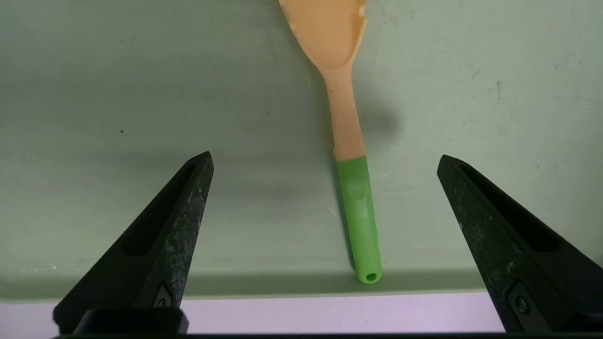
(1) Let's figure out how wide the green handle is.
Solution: 1.4 cm.
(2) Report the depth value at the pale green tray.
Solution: 13.5 cm.
